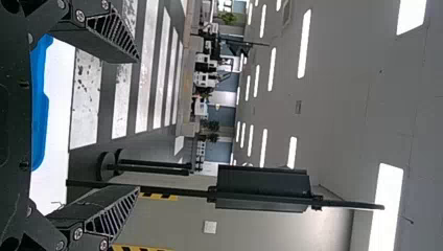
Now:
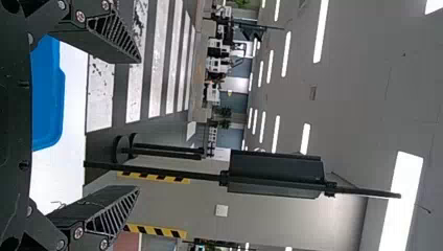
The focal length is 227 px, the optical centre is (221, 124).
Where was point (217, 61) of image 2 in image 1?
[205, 75]
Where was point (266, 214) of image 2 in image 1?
[255, 230]
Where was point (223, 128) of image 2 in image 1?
[211, 141]
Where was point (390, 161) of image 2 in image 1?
[373, 173]
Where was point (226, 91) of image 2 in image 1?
[214, 105]
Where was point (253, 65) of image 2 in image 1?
[240, 79]
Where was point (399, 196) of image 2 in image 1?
[382, 207]
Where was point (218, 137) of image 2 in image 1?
[207, 151]
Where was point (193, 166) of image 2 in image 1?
[181, 182]
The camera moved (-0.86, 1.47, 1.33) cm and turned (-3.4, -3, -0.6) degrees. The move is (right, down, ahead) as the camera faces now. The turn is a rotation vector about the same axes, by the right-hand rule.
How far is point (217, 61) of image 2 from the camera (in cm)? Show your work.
In image 1: (205, 75)
Lens distortion: small
Corrected for the turn = (205, 75) rotated by (3.4, 3, 0.6) degrees = (217, 61)
Parallax in x = 217 - 217 = 0 px, too small to triangulate
Depth by eye: about 915.7 cm
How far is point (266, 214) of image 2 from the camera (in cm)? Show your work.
In image 1: (255, 230)
Lens distortion: small
Corrected for the turn = (255, 230) rotated by (3.4, 3, 0.6) degrees = (265, 215)
Parallax in x = 265 - 266 = -1 px, too small to triangulate
Depth by eye: about 241.3 cm
